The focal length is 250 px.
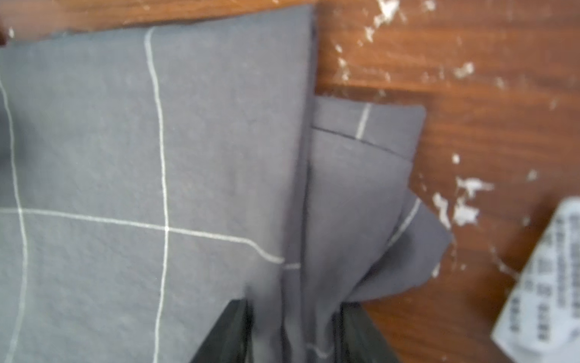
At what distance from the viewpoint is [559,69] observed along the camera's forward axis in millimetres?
81

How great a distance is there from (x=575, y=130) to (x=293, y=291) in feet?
0.324

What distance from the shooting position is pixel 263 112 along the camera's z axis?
0.093 metres

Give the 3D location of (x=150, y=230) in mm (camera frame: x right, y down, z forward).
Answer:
(-61, 20, 109)

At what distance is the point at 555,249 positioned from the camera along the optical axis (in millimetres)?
78

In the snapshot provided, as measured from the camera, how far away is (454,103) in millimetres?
89

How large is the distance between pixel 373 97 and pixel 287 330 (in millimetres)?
84

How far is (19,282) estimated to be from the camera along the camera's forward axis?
125 millimetres

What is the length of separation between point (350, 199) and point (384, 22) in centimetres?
6.2

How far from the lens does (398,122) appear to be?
0.289 ft

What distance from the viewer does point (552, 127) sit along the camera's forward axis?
0.270 ft

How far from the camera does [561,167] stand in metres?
0.082

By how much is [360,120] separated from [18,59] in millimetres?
171

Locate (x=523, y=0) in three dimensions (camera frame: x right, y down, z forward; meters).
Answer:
(0.074, -0.054, 0.083)

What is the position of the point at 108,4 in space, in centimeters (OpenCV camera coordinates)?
(-10.1, -9.1, 13.1)

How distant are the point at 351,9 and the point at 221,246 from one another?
100 millimetres

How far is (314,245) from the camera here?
3.61 inches

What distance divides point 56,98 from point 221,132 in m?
0.091

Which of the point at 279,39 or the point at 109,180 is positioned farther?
the point at 109,180

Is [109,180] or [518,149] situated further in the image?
[109,180]
